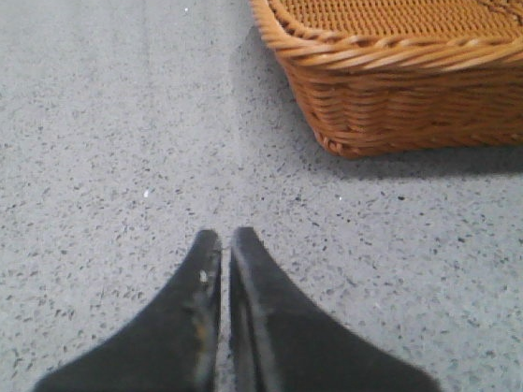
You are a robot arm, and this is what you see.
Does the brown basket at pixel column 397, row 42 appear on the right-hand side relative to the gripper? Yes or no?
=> yes
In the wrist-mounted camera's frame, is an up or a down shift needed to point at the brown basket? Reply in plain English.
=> As shown by the wrist cam, the gripper reaches the brown basket in aim by moving up.
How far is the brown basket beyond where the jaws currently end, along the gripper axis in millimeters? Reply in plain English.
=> The fingertips would draw even with the brown basket after a forward move of 79 mm.
